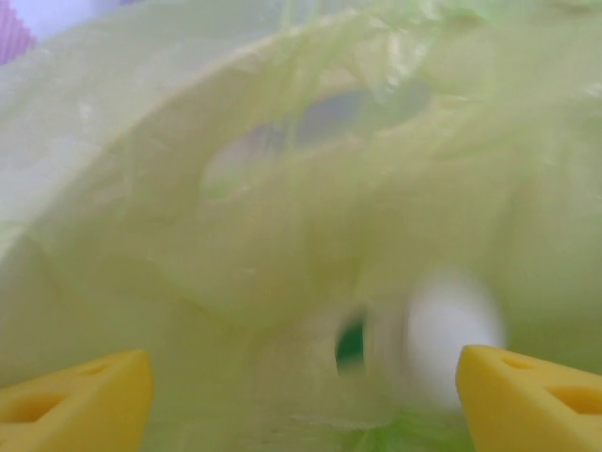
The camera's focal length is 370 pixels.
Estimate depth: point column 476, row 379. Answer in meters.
0.085m

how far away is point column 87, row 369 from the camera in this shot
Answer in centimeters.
8.0cm

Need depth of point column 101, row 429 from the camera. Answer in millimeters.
72mm

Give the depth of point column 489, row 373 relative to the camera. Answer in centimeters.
7.8cm

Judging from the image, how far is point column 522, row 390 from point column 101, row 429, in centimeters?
8.1cm

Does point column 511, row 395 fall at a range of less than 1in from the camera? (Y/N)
N

